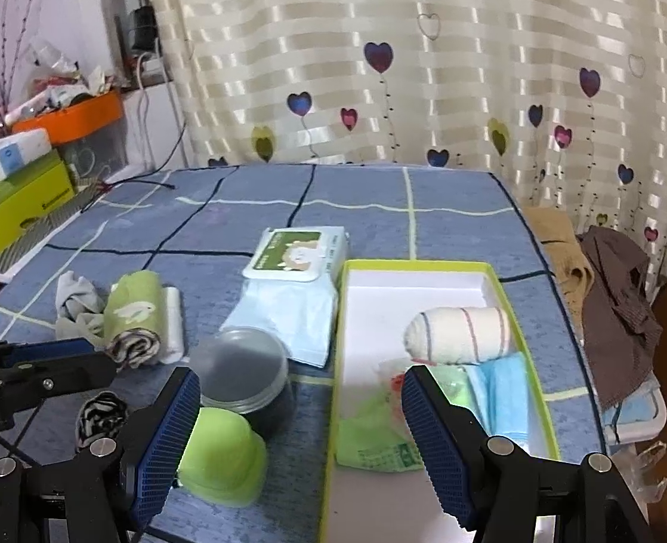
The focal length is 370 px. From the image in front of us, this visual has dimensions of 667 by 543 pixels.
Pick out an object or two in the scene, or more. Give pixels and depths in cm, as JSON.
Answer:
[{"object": "cluttered shelf", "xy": [19, 193], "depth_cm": 52.3}, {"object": "blue cloth", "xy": [503, 396], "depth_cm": 23.4}, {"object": "heart-patterned curtain", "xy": [419, 50], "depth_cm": 57.1}, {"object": "green-rimmed white tray", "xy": [429, 291], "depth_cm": 37.6}, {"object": "striped sock", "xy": [100, 417], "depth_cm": 23.4}, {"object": "jar", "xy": [246, 379], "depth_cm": 23.1}]

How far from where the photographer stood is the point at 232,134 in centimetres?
70.7

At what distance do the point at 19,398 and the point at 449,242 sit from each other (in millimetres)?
452

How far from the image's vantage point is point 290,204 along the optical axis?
1.817 ft

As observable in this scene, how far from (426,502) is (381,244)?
31.1 centimetres

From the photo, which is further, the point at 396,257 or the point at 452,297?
the point at 396,257

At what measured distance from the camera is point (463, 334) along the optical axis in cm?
26.7

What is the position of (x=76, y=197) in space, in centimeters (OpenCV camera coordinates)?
(-53.4, -15.9, 62.0)

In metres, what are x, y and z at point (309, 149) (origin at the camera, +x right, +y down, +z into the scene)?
(-0.044, -0.238, 0.687)

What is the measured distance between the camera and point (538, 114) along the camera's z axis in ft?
1.914

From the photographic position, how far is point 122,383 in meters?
0.287

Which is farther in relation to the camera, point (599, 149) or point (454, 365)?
point (599, 149)

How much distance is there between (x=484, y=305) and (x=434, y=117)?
437 millimetres

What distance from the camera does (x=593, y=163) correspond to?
2.183 ft

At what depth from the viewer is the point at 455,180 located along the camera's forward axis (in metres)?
0.599

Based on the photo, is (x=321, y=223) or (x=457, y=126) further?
(x=457, y=126)

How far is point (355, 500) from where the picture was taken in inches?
8.22

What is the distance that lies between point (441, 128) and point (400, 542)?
2.213ft
